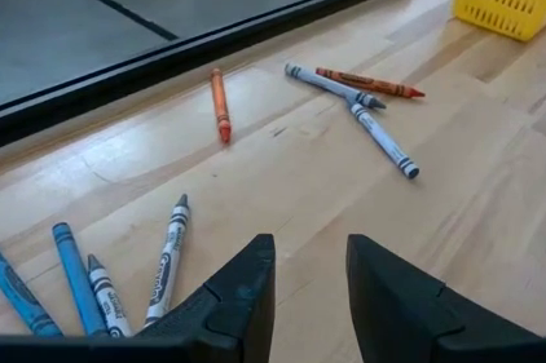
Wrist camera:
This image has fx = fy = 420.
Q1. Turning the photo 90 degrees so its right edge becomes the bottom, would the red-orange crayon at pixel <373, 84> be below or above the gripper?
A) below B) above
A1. A) below

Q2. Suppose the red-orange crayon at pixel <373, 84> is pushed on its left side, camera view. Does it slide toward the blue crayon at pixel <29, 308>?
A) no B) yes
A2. A) no

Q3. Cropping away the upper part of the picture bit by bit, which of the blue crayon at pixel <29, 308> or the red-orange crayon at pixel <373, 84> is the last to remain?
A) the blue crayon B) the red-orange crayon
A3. A) the blue crayon

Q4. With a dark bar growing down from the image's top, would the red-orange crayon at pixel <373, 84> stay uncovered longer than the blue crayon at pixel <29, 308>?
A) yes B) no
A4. B) no

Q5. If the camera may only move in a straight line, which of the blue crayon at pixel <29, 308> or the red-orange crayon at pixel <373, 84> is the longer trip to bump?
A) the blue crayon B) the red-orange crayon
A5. B) the red-orange crayon

